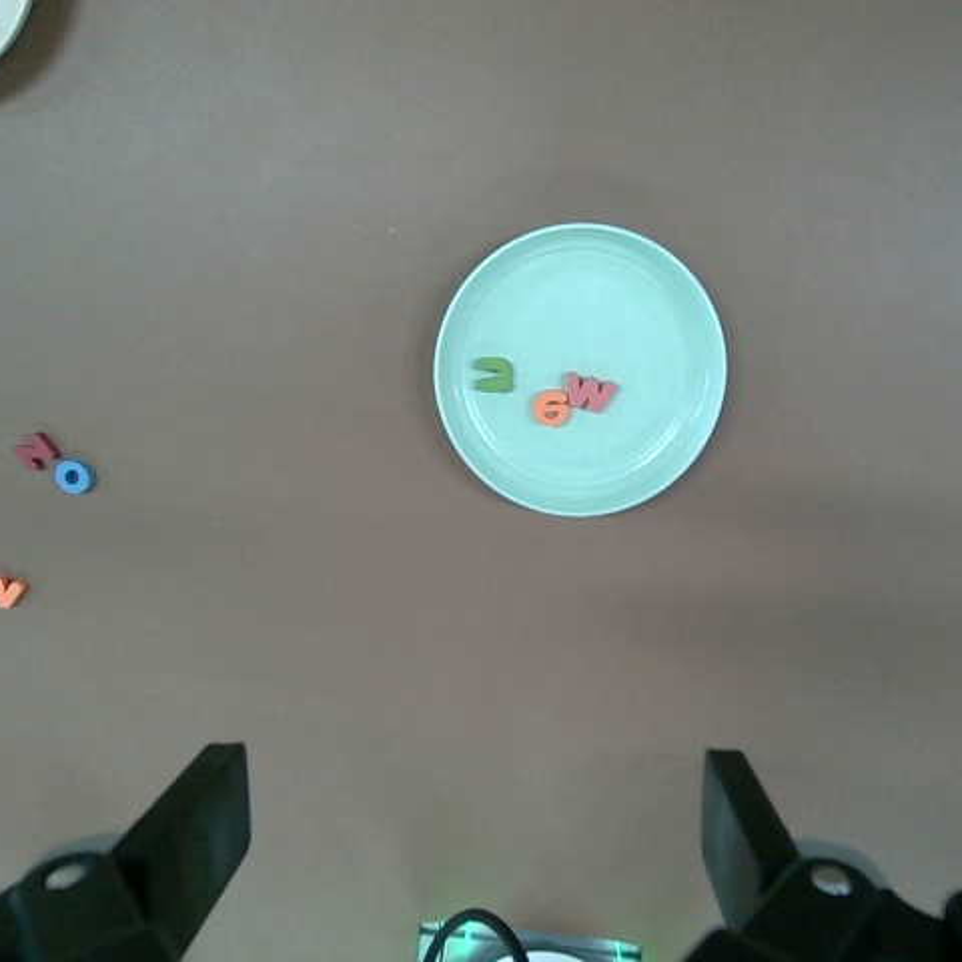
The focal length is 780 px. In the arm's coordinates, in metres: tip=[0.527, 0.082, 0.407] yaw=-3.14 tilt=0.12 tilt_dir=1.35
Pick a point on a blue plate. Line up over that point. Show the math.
Blue plate: pixel (584, 299)
Going straight down, the gripper lands at: (528, 437)
Offset right in the image ≈ 0.039 m
Offset up in the image ≈ 0.096 m
Image right, in the arm's axes = (cos(yaw), sin(yaw)) = (cos(-3.14), sin(-3.14)) = (-1.000, -0.002)
Image up, in the arm's axes = (-sin(yaw), cos(yaw)) = (0.002, -1.000)
Move = offset right * image right + offset up * image up = 0.039 * (-1.000, -0.002) + 0.096 * (0.002, -1.000) = (-0.039, -0.096) m
Goal = tip + move = (0.527, 0.082) + (-0.039, -0.096) = (0.488, -0.014) m
Length of the move = sqrt((-0.039)^2 + (-0.096)^2) = 0.104 m
Lined up before moving (within 0.02 m)? 0.104 >= 0.02, so no
